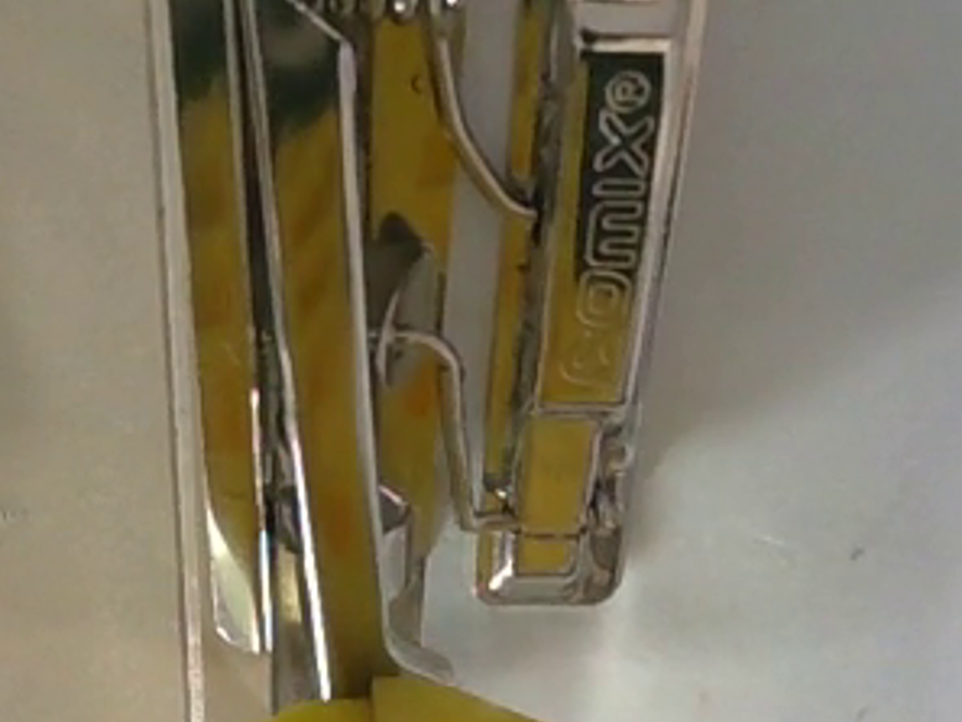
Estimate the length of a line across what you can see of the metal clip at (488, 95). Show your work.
Actual span ≈ 3.0 cm
Opposite edges: (179, 95), (691, 95)
Apparent span = 691 − 179 = 512 px
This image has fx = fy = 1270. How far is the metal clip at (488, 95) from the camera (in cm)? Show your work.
Depth = focal length × actual span ÷ apparent span = 1270 × 3.0 ÷ 512 = 7.4 cm
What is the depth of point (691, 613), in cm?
10.0
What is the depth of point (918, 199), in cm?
8.4
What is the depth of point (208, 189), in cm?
7.5
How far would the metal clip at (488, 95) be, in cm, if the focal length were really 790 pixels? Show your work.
Depth = focal length × actual span ÷ apparent span = 790 × 3.0 ÷ 512 = 4.6 cm
